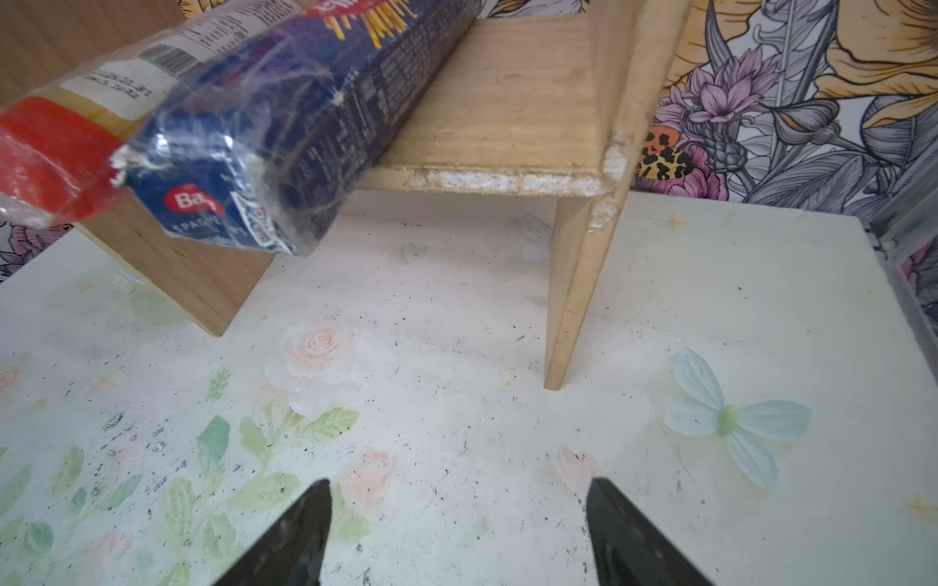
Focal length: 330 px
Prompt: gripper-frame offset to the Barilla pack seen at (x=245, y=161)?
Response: Left: 6.1 centimeters; up: 8.1 centimeters; forward: 4.3 centimeters

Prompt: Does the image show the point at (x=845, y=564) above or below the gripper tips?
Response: Below

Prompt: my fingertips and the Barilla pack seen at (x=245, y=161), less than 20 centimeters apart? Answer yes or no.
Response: Yes

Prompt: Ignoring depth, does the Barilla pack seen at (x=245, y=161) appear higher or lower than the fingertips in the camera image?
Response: Higher

